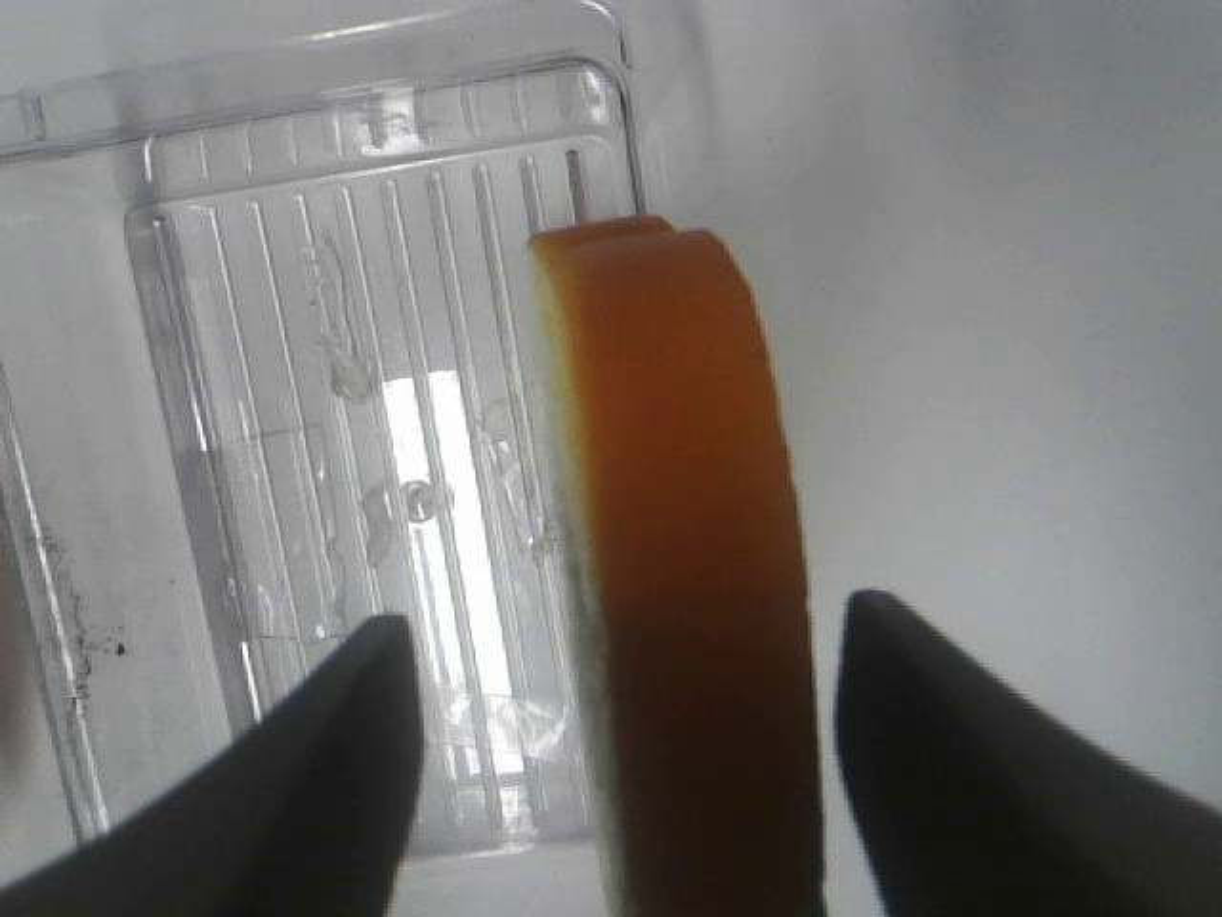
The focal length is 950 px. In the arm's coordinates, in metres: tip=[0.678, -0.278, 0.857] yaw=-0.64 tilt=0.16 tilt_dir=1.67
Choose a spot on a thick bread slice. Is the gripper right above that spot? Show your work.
Thick bread slice: at (688, 575)
Going straight down, the gripper lands at: (652, 441)
Offset right in the image: about 0.009 m
Offset up in the image: about 0.025 m, ignoring height (the point only appears below the landing spot because of the viewpoint)
Image right, in the arm's axes = (cos(yaw), sin(yaw)) = (cos(-0.64), sin(-0.64)) = (0.802, -0.597)
Image up, in the arm's axes = (-sin(yaw), cos(yaw)) = (0.597, 0.802)
Move = offset right * image right + offset up * image up = 0.009 * (0.802, -0.597) + 0.025 * (0.597, 0.802) = (0.022, 0.015) m
New position = tip + move = (0.678, -0.278) + (0.022, 0.015) = (0.700, -0.263) m
Length of the move = sqrt(0.022^2 + 0.015^2) = 0.027 m
Lined up (within 0.02 m)? 0.027 >= 0.02, so no
